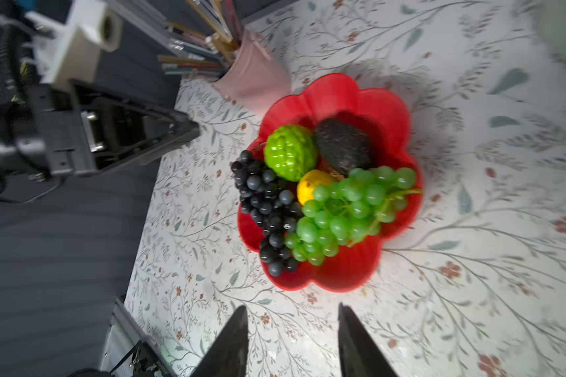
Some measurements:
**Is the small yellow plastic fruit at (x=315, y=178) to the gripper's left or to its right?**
Easy: right.

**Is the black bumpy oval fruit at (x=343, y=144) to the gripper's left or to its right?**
Easy: right.

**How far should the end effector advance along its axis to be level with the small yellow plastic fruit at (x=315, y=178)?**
Roughly 18.1 centimetres ahead of the tips.

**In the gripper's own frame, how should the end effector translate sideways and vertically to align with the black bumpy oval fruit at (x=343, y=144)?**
Shift 5.8 centimetres to the right and 2.1 centimetres up.

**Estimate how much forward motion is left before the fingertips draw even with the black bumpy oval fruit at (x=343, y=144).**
I'd say 18.0 centimetres.

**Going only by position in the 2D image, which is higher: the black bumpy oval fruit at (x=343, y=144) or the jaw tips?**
In the 2D image, the black bumpy oval fruit at (x=343, y=144) appears higher than the jaw tips.

